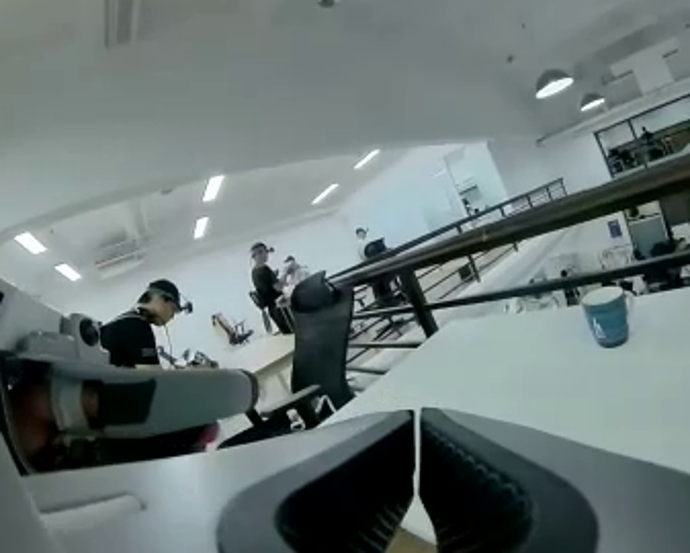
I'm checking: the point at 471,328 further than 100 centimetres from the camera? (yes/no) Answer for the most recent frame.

no

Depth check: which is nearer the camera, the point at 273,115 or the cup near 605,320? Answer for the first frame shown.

the cup near 605,320

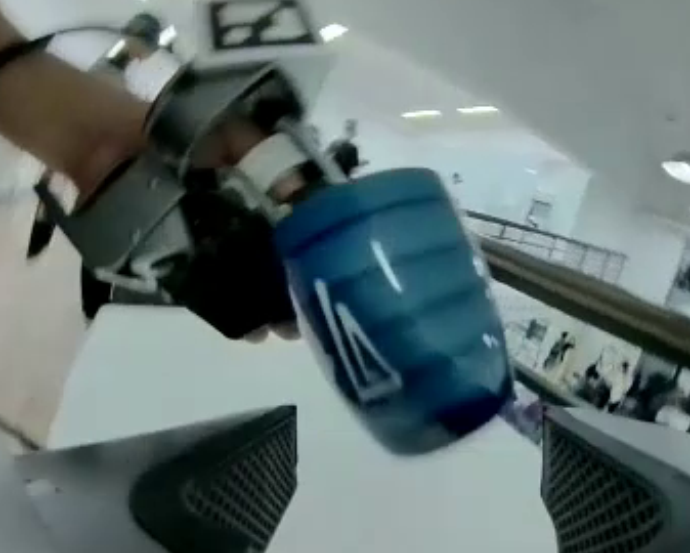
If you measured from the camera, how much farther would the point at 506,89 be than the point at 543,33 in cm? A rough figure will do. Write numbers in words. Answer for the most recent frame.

fifty-five centimetres

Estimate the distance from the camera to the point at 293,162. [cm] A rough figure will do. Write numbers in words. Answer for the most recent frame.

thirteen centimetres

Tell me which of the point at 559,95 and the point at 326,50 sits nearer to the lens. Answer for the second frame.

the point at 326,50

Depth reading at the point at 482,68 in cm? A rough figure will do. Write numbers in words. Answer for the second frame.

two hundred thirty-one centimetres

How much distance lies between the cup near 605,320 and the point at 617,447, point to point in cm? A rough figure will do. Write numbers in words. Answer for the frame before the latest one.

twenty-three centimetres

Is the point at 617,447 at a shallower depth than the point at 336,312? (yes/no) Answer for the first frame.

yes

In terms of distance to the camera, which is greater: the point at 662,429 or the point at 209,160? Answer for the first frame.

the point at 209,160

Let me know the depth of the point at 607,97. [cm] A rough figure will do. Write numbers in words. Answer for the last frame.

two hundred thirty-three centimetres

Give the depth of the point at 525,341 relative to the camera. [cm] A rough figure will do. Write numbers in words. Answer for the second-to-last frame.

sixty centimetres

